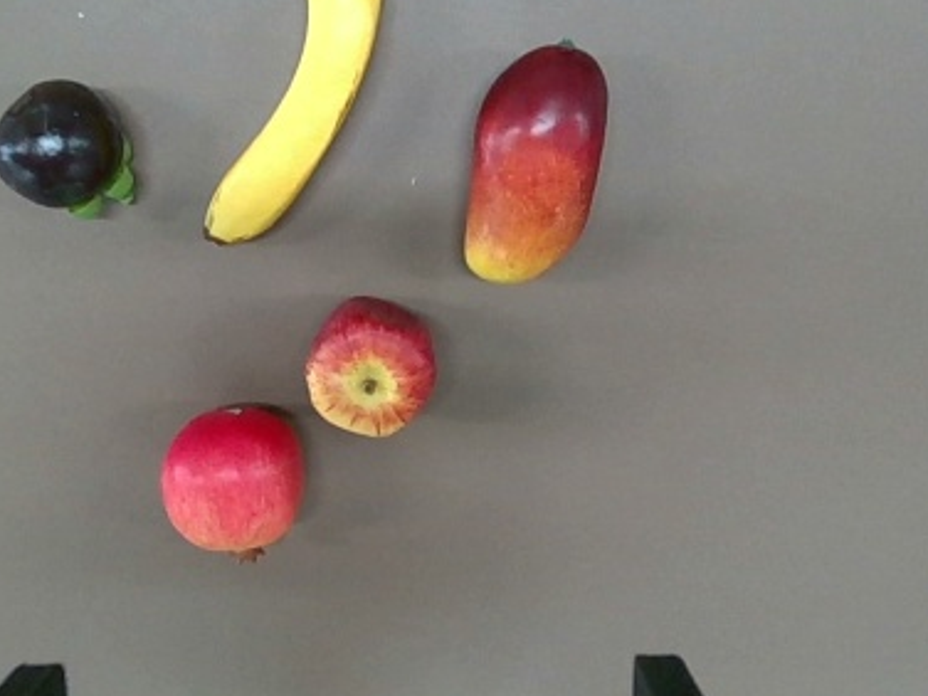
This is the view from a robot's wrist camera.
Euclidean distance the small dark purple fruit at (60, 149) to the red-yellow apple at (373, 364) - 0.182 meters
true length of the red-and-yellow mango-like fruit at (544, 109) - 0.115 meters
estimated width of the red-and-yellow mango-like fruit at (544, 109) - 0.059 meters
gripper opening for the small dark purple fruit at (60, 149) - 0.061 meters
the red-yellow apple at (373, 364) - width - 0.064 meters
